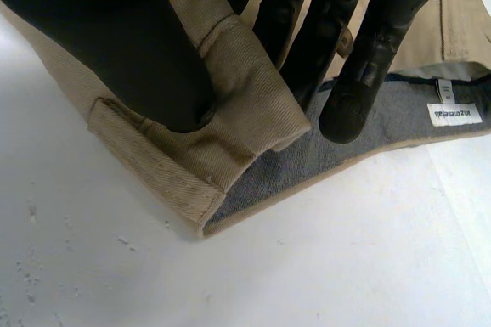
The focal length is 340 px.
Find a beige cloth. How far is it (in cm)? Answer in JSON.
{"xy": [193, 168], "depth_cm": 12.1}
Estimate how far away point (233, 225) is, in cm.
14.0
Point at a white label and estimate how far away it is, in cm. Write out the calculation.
Pixel: (446, 93)
Opposite edges: (443, 80), (448, 102)
Apparent size = √((448 − 443)² + (102 − 80)²) = 23 px
True size ≈ 1.8 cm
Distance = focal length × true size / apparent size = 340 × 1.8 / 23 = 26.6 cm
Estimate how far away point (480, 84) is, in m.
0.279
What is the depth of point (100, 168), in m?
0.122
